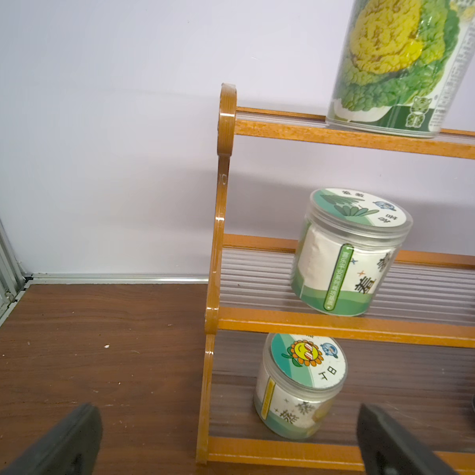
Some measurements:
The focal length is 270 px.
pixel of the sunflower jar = x=301, y=390
